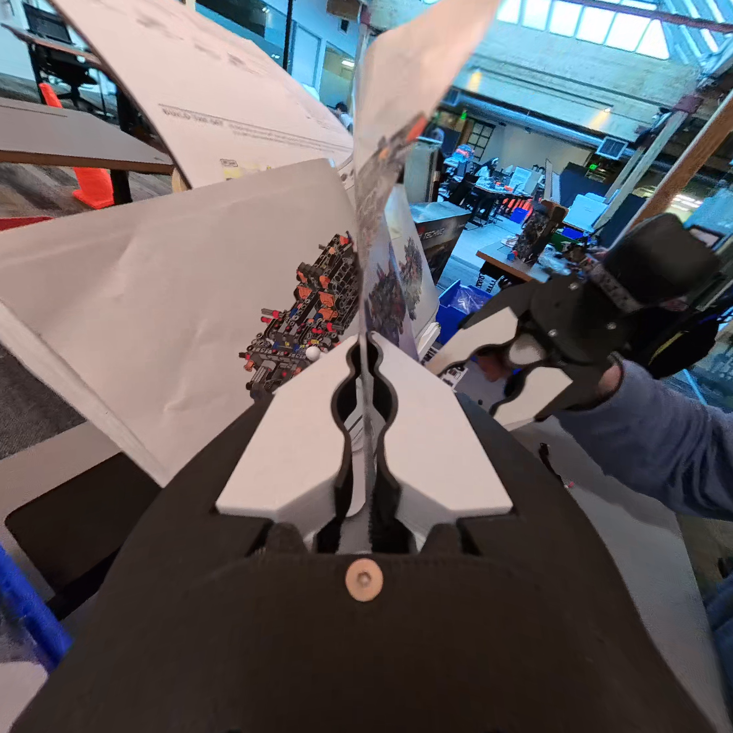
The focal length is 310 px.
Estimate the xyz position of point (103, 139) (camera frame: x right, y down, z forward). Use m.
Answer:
(-1.078, -0.929, 1.261)

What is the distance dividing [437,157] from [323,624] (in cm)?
113.6

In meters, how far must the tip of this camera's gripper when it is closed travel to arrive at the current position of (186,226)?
0.12

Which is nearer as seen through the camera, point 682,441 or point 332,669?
point 332,669

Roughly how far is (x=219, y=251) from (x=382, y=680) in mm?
195

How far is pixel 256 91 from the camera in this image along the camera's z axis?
0.27 m

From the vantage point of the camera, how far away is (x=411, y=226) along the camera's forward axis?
1.505 feet

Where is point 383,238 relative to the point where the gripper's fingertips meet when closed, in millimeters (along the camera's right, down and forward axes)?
(10, -59, 28)

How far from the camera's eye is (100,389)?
0.14 meters

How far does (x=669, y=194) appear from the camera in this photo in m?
3.00

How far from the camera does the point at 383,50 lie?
0.329 feet

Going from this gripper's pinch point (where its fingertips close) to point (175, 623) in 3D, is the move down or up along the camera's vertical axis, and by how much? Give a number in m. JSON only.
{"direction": "down", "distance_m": 0.053}

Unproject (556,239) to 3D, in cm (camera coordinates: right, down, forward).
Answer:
(161.6, -108.0, 261.7)

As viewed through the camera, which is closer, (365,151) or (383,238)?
(365,151)

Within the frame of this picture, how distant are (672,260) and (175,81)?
314 millimetres

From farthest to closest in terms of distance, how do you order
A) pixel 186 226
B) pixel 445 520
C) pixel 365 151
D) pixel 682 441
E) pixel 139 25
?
pixel 682 441
pixel 139 25
pixel 186 226
pixel 365 151
pixel 445 520

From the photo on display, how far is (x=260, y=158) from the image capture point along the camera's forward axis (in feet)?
0.76

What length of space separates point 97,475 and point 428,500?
40.5 centimetres

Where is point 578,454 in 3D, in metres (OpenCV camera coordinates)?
(0.406, 0.168, 0.589)

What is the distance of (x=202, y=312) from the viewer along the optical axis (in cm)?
17.0

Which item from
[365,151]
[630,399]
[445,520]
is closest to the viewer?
[445,520]

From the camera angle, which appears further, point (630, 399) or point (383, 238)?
point (630, 399)

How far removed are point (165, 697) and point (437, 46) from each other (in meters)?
0.15

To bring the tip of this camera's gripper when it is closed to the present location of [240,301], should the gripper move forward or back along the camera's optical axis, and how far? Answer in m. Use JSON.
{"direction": "forward", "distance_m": 0.035}

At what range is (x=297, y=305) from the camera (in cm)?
21.5

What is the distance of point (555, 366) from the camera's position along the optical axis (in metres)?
0.23

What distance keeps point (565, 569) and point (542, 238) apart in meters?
2.20
